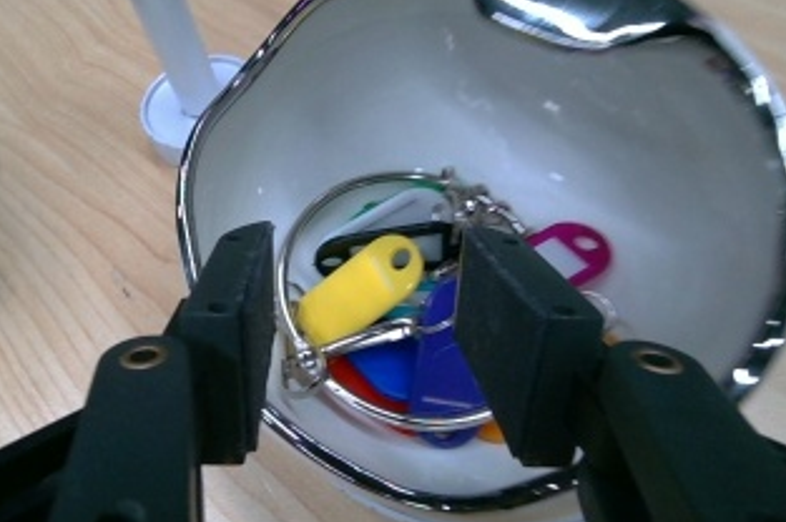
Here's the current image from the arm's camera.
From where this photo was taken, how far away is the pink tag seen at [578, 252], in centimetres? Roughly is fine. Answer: 16 centimetres
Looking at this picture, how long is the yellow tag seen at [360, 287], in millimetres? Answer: 42 millimetres
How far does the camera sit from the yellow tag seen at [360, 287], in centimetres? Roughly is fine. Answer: 16 centimetres
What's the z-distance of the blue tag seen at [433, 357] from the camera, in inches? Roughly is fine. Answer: 6 inches
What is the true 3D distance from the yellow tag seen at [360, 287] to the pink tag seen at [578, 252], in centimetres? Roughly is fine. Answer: 7 centimetres
